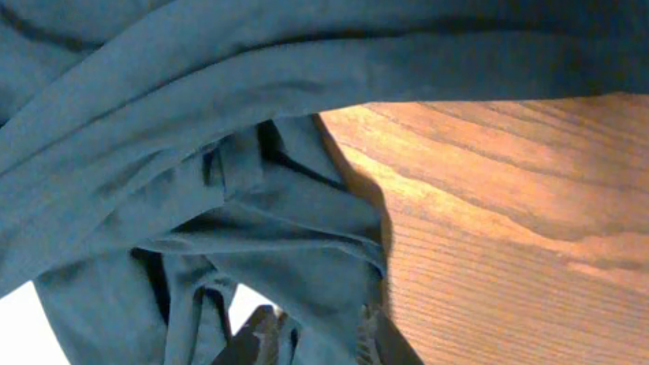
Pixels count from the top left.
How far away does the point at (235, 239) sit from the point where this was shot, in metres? 0.259 metres.
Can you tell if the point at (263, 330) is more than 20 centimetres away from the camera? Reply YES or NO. NO.
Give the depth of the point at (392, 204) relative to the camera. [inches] Approximately 10.5 inches.
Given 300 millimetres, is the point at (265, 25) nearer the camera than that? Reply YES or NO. YES.
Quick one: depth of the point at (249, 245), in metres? Close to 0.259 metres.
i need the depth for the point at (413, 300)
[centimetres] That's 27.7 centimetres.
